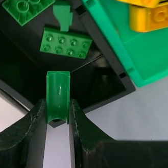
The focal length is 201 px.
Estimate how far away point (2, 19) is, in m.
0.24
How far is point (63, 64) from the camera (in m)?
0.29
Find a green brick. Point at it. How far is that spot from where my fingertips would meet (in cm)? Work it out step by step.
Where the fingertips would meet: pixel (58, 102), depth ~ 14.9 cm
Green brick: pixel (56, 88), depth ~ 13.7 cm
Forward = object depth - fingertip depth = 13.7 - 14.9 = -1.2 cm
Right of the fingertips ~ 0.0 cm
Down from the fingertips ~ -1.1 cm
Total distance = sqrt(forward**2 + right**2 + down**2) = sqrt((-1.2)**2 + 0.0**2 + (-1.1)**2) = 1.6 cm
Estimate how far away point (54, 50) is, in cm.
26.6
